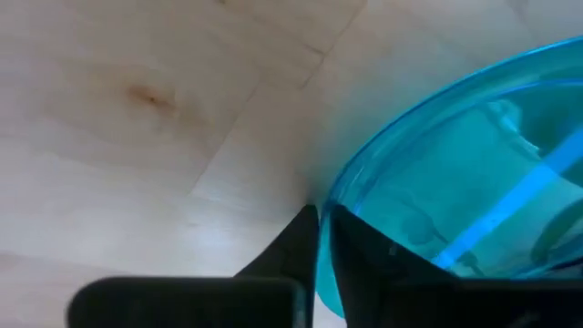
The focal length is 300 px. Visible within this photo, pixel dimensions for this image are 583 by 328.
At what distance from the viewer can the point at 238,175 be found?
98 mm

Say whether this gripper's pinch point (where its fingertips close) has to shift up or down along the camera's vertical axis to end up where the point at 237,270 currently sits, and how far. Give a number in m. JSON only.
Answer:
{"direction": "down", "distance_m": 0.028}

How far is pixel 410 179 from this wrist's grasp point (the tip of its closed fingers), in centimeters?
3.6

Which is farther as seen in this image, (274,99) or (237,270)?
(237,270)

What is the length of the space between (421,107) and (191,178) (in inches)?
3.05

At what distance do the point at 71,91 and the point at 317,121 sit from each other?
0.216ft

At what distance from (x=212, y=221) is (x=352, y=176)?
2.13 inches

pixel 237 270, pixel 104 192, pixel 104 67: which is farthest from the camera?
pixel 237 270

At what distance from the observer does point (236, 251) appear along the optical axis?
12.3 cm

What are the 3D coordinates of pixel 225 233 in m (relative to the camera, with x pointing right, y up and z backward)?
(-0.026, -0.026, -0.115)

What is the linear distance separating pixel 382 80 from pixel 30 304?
16.8 centimetres

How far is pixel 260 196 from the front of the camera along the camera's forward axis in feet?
0.345

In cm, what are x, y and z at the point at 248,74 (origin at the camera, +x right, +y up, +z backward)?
(-1.2, 2.5, -7.9)

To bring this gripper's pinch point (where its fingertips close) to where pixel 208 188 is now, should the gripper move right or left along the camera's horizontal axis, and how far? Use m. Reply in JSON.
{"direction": "left", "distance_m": 0.039}

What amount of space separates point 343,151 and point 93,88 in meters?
0.074

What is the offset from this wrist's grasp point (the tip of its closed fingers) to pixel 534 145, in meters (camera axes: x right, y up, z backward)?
(0.080, 0.026, -0.001)

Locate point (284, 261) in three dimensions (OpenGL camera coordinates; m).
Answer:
(-0.002, -0.021, -0.064)

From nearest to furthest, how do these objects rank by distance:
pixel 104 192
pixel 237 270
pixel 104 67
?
1. pixel 104 67
2. pixel 104 192
3. pixel 237 270

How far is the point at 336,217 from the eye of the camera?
0.094m

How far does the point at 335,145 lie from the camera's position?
3.83 inches

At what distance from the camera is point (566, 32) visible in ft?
0.288

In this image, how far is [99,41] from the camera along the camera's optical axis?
68 mm

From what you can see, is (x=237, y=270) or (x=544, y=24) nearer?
(x=544, y=24)

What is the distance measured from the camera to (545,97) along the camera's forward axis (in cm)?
9.9

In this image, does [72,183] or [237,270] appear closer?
[72,183]

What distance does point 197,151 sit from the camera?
0.090 m

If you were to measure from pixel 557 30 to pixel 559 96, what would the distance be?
0.97 inches
